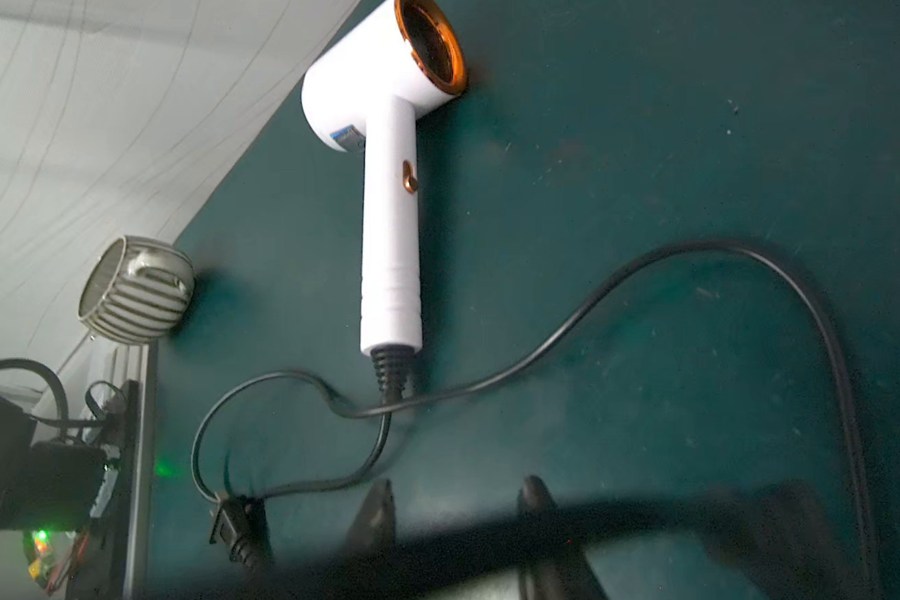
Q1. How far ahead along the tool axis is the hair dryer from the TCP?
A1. ~27 cm

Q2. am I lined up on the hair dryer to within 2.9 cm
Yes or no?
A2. No

